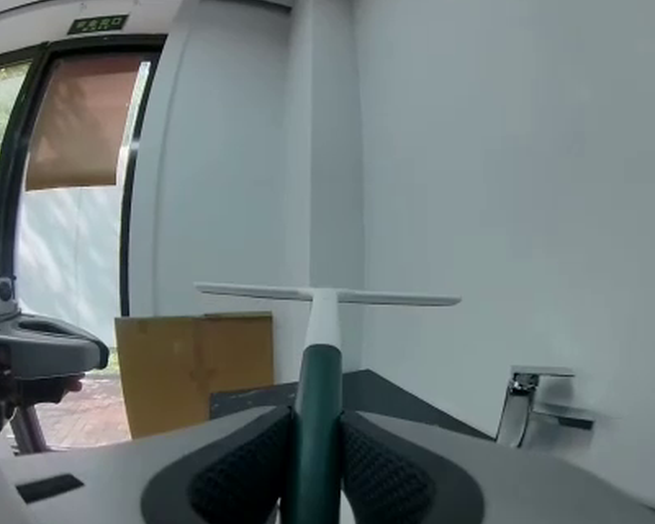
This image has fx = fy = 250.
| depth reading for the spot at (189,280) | 35.2 inches |
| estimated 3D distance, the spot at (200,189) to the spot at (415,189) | 31.8 inches |
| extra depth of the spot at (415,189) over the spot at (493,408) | 9.4 inches |
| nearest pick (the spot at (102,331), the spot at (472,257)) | the spot at (472,257) |
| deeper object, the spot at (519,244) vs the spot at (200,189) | the spot at (200,189) |
